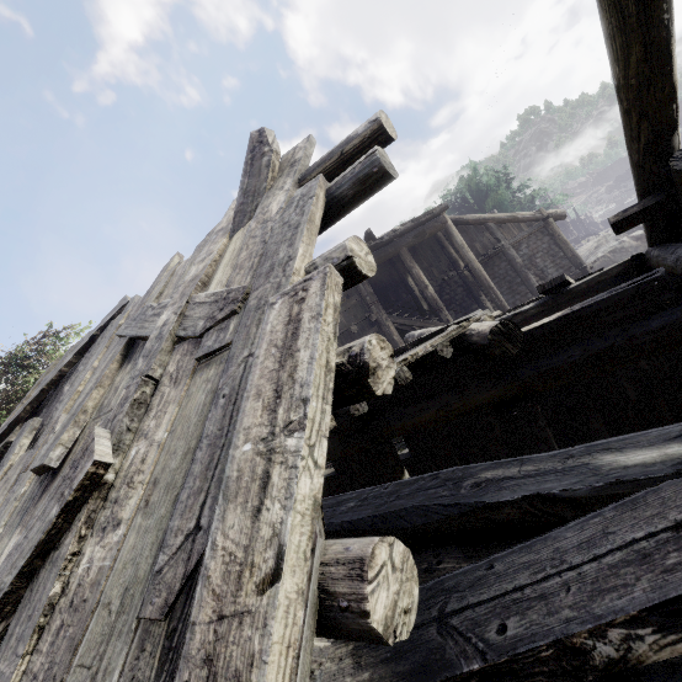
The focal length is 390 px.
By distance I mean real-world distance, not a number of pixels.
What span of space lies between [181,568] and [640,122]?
5.56m

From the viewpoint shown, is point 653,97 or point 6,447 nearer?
point 653,97

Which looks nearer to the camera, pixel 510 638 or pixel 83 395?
pixel 510 638

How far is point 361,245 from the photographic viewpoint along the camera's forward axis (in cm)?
210

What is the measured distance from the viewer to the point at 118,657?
1.30 m

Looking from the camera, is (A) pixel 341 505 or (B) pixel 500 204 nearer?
(A) pixel 341 505

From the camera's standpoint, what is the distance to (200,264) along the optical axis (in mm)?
3484

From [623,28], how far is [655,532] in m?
4.25

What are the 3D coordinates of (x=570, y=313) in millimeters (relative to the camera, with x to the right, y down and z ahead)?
(2767, -335, 4838)

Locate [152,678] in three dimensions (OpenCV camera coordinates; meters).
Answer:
(-0.57, 1.02, 1.15)

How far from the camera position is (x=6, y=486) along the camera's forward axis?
379 cm

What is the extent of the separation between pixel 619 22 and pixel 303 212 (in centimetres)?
326

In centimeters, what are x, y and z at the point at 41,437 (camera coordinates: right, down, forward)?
(-313, 100, 401)

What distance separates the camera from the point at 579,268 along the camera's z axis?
19.0 metres

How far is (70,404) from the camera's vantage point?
405cm

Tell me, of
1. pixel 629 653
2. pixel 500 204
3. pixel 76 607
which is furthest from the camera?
pixel 500 204

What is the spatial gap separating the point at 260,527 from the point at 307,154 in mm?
3300

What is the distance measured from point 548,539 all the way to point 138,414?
223 centimetres

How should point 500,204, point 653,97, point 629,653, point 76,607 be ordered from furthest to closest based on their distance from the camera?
1. point 500,204
2. point 653,97
3. point 76,607
4. point 629,653

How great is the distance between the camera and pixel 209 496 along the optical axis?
145cm

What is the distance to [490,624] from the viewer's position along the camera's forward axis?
3.43ft

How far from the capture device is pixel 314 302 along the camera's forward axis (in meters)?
1.55

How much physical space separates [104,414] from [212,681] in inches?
106
